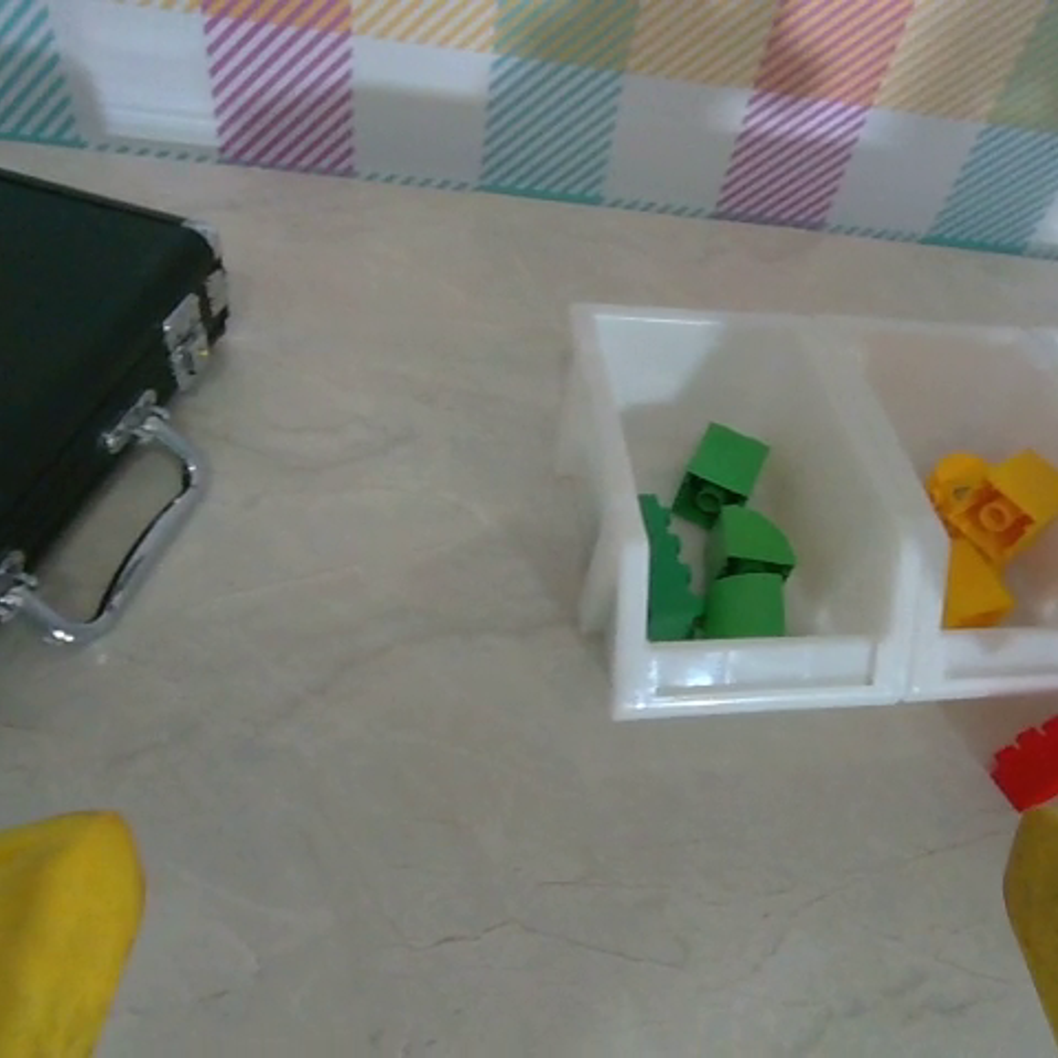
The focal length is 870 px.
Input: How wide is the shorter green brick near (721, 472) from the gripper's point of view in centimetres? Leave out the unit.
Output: 3.1
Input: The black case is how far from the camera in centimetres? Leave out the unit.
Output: 35.1
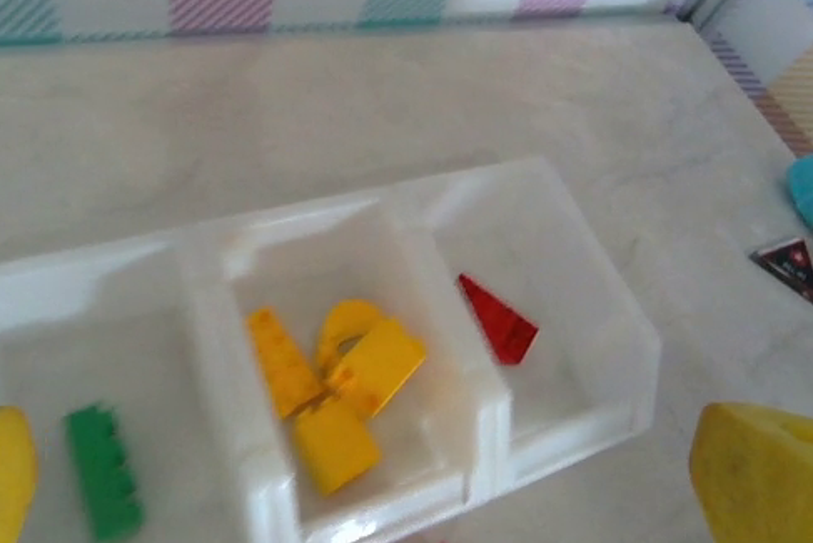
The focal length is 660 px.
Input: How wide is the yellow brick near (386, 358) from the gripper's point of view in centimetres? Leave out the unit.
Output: 3.1
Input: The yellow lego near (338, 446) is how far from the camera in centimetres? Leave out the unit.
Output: 34.9
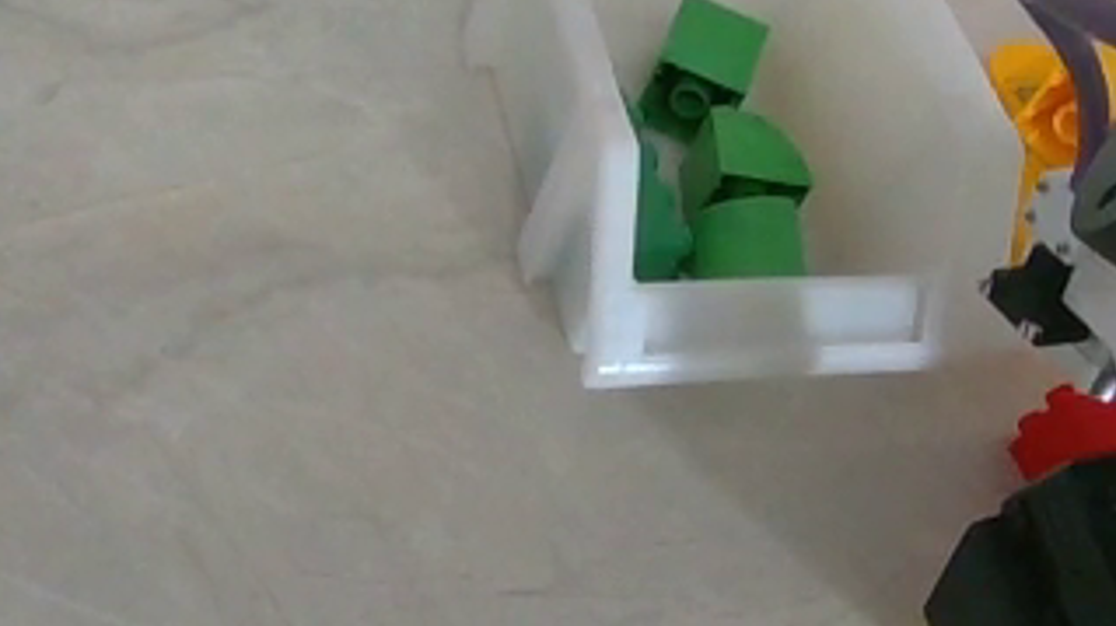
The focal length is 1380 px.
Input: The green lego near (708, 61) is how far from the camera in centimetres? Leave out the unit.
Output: 45.8
